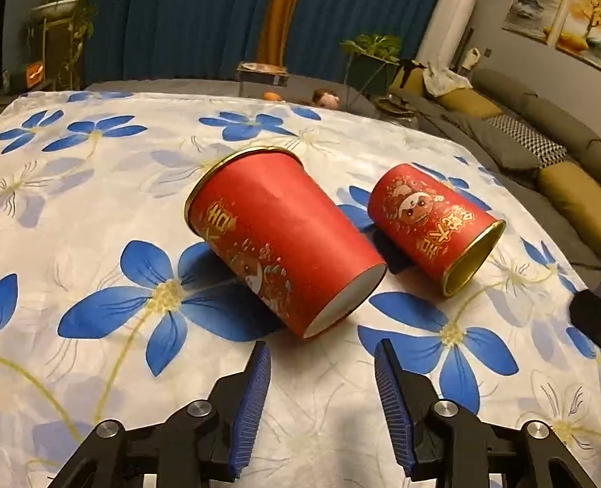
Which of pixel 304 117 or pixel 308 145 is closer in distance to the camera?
pixel 308 145

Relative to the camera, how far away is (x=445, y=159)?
41.4 cm

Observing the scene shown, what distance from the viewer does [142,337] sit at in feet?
0.43

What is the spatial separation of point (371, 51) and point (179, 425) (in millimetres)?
1330

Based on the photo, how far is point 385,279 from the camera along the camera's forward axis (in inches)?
7.78

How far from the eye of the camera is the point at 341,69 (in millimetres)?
2872

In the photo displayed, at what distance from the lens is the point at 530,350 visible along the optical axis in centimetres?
17.6

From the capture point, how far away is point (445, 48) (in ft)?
7.94

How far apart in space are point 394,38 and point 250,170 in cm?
131.6

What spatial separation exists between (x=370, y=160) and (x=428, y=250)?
0.598ft

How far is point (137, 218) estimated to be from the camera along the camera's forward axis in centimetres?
19.0

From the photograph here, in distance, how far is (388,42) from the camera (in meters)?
1.09

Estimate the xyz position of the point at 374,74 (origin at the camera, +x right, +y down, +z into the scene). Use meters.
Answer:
(0.262, -0.639, 1.048)

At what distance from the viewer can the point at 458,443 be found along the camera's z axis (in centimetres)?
5.7

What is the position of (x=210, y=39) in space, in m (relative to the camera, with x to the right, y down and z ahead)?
(-0.858, -1.911, 2.428)

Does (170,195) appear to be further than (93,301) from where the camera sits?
Yes

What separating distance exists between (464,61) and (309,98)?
2394mm

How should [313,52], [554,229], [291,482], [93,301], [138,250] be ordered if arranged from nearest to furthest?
[291,482] < [93,301] < [138,250] < [554,229] < [313,52]

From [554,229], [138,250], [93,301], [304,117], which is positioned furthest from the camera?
[554,229]

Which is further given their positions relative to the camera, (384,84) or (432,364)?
(384,84)

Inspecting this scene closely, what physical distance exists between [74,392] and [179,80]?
10.318ft

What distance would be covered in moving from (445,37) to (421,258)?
3.22 metres

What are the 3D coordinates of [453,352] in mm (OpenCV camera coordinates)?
(90, 62, 163)
